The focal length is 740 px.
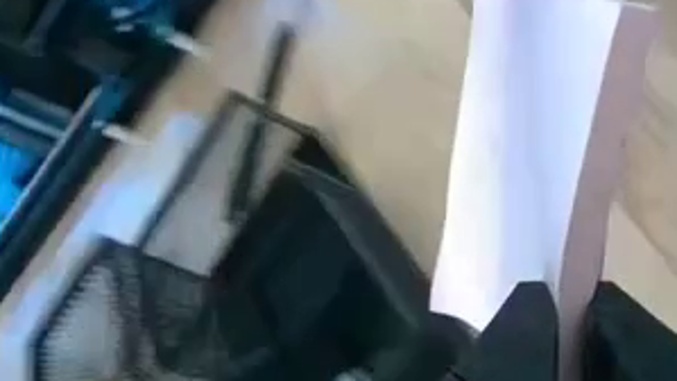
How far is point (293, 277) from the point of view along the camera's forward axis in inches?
14.73

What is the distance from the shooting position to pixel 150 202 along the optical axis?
23.22 inches

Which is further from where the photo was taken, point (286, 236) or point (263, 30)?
point (263, 30)

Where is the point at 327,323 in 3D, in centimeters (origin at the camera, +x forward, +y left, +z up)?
(33.5, 0.4, -5.9)

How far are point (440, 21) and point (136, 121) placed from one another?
409mm

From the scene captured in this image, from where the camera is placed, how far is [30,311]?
712mm

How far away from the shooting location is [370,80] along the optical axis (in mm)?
402

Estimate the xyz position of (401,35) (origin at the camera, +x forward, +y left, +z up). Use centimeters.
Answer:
(39.5, -3.5, 8.3)

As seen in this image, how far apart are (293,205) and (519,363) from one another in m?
0.327

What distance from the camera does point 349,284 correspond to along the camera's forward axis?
33.2 cm

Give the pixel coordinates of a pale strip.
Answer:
(537, 146)

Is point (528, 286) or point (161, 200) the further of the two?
point (161, 200)

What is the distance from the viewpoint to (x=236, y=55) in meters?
0.580

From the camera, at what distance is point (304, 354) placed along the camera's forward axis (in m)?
0.339

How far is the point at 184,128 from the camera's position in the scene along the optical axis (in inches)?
23.76

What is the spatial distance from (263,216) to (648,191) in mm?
236

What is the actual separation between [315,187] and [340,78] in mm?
82
